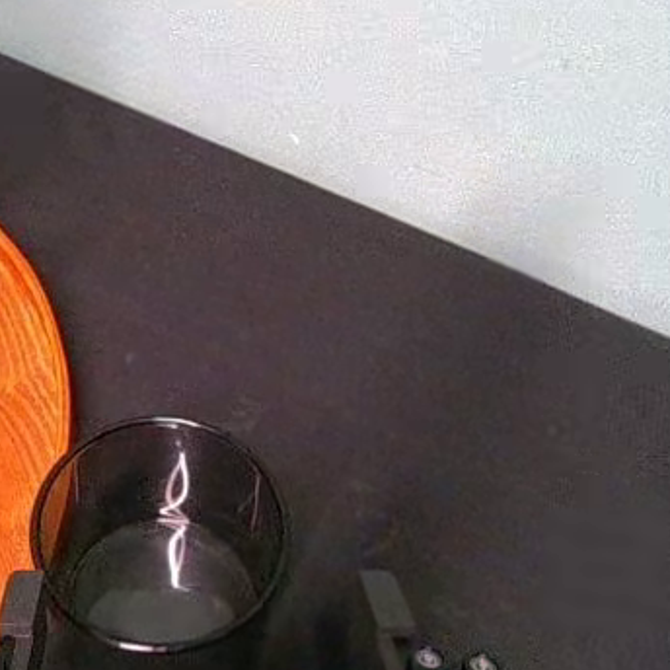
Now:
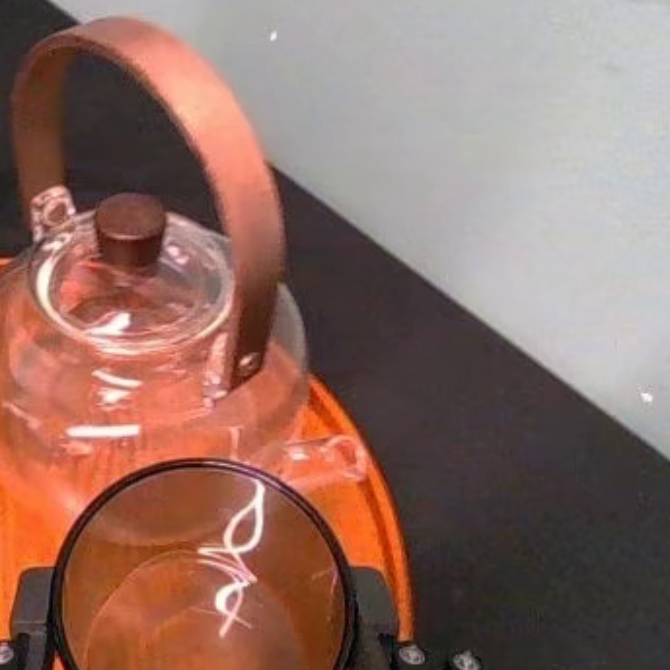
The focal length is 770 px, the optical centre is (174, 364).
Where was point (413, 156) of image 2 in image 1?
out of view
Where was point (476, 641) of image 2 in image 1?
[150, 393]
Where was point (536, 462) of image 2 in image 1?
[198, 224]
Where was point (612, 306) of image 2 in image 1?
[234, 55]
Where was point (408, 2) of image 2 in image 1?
out of view
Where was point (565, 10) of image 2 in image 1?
out of view
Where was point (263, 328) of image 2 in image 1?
out of view
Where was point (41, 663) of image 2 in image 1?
on the gripper
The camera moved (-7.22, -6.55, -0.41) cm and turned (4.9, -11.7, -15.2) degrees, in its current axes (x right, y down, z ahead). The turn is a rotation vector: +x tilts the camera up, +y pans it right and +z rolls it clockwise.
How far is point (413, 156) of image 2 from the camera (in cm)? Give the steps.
In image 1: out of view, so can't triangulate
Depth by eye ≈ 42.5 cm
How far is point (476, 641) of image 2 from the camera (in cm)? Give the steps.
In image 1: (150, 393)
Lens distortion: small
Without the rotation = (150, 393) rotated by (-4.9, 11.7, 15.2) degrees = (291, 473)
Disparity in x = 291 - 476 = -185 px
Pixels from centre = 291 - 174 = 117 px
Depth = (focal length * move right - pixels from centre * move ahead) / disparity = (770 * (-7.22) - 117 * (-0.41)) / (-185) = (-5559.4 - (-47.97)) / (-185) = -5511.43 / (-185) = 29.8 cm
